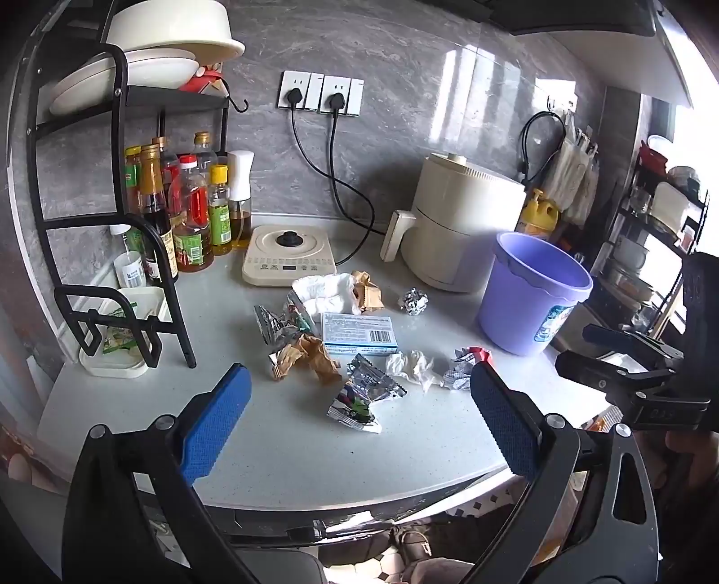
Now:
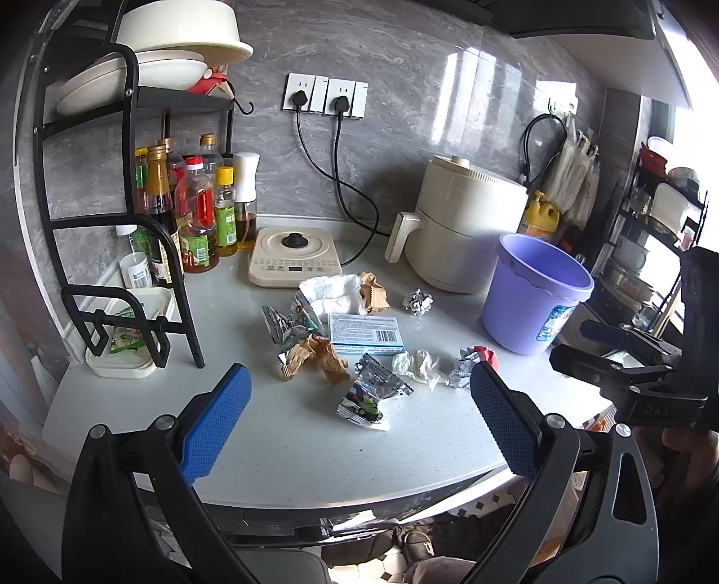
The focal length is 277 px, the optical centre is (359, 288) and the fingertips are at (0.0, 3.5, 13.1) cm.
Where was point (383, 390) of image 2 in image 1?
[375, 391]
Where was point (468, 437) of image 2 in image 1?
[463, 439]
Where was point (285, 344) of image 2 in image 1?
[276, 344]
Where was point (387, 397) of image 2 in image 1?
[379, 399]
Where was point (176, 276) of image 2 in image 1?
[166, 276]
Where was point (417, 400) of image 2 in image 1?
[411, 402]
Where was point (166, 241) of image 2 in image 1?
[156, 241]
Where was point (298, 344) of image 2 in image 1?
[289, 345]
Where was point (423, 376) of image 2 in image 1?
[417, 377]
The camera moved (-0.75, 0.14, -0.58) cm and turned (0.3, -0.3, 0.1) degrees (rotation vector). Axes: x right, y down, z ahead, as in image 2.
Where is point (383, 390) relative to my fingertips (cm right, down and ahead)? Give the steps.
In image 1: (375, 391)
Lens distortion: small
With the camera's turn undone = (375, 391) rotated by (-0.3, 0.3, -0.1) degrees = (377, 393)
Shift in x = 377 - 383 = -6 px, too small to triangulate
Depth ≈ 30.2 cm
Right of the camera ≈ 2.8 cm
Down from the camera ≈ 11.7 cm
From the fingertips = (right, down, depth) - fingertips = (2.8, 11.7, 30.2) - (0.0, 3.5, 13.1) = (2.8, 8.2, 17.1) cm
Would the fingertips close on that exact spot? no
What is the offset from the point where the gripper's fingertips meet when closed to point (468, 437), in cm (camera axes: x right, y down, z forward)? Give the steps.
In image 1: (463, 439)
Lens distortion: too large to triangulate
Depth ≈ 29.1 cm
Right of the camera ≈ 13.7 cm
Down from the camera ≈ 18.7 cm
From the fingertips = (right, down, depth) - fingertips = (13.7, 18.7, 29.1) - (0.0, 3.5, 13.1) = (13.7, 15.2, 16.0) cm
Would the fingertips close on that exact spot? no
